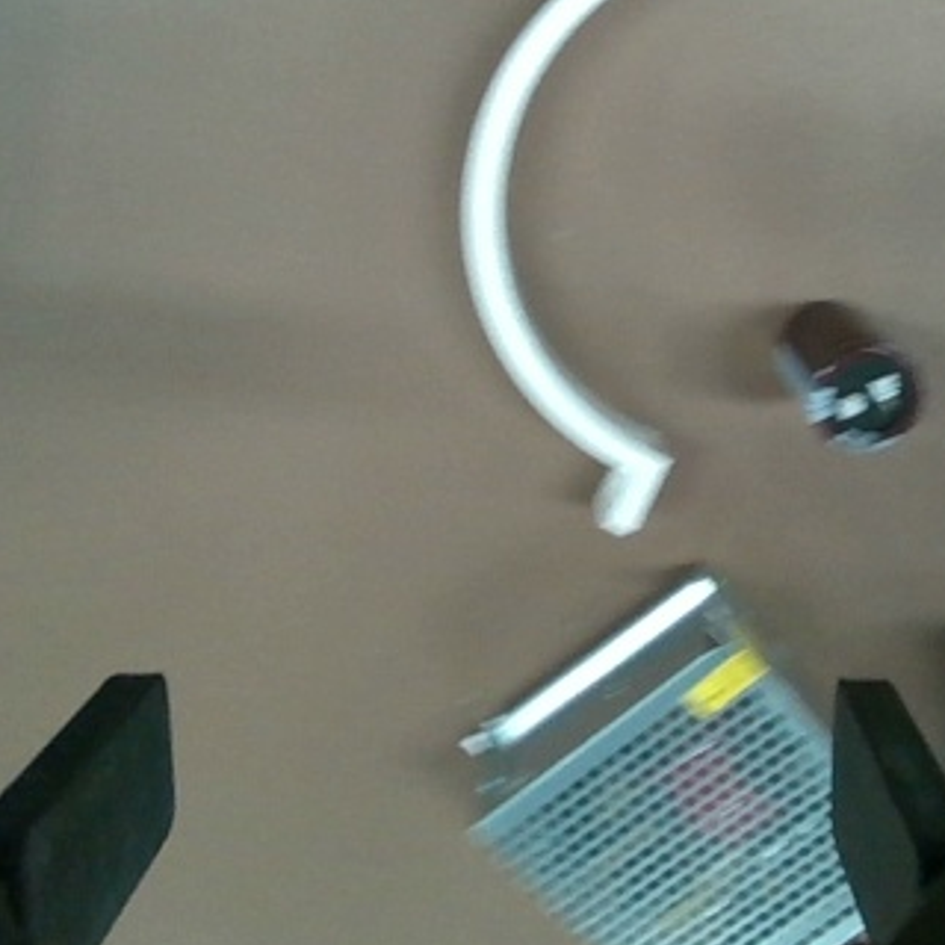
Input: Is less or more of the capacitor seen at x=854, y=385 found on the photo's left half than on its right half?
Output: less
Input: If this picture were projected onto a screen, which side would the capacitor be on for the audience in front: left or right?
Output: right
